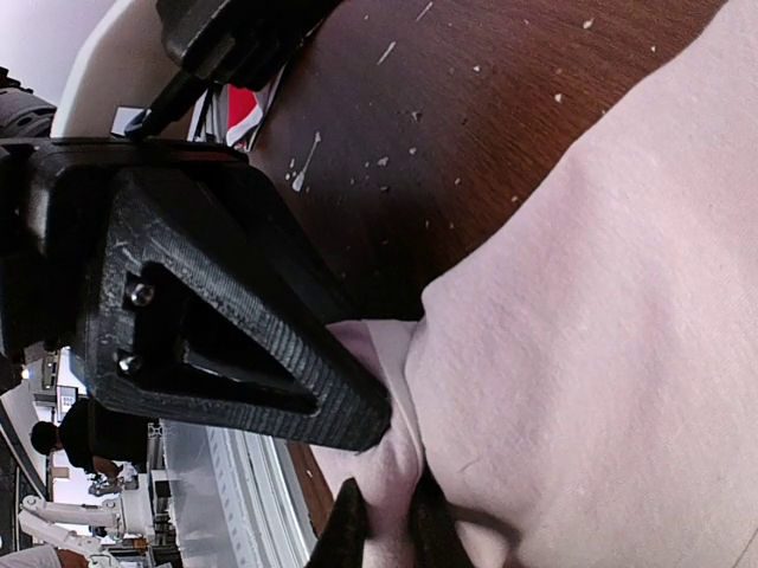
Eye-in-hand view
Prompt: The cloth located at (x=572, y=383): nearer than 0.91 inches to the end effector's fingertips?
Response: nope

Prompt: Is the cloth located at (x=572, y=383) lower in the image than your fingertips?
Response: nope

